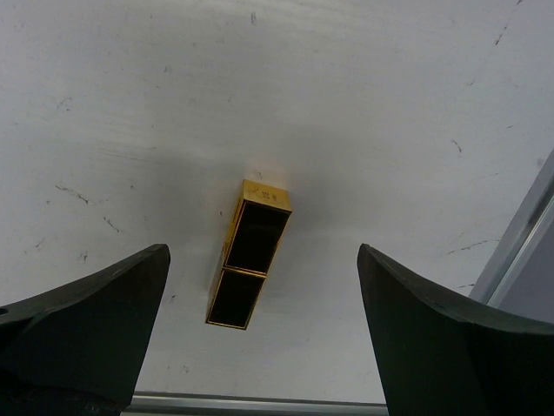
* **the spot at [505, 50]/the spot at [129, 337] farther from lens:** the spot at [505, 50]
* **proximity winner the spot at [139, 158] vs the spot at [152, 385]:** the spot at [139, 158]
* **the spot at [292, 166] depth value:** 6 in
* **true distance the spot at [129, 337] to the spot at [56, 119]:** 4 in
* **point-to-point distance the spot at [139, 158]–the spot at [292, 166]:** 3 in
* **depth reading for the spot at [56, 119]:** 6 in
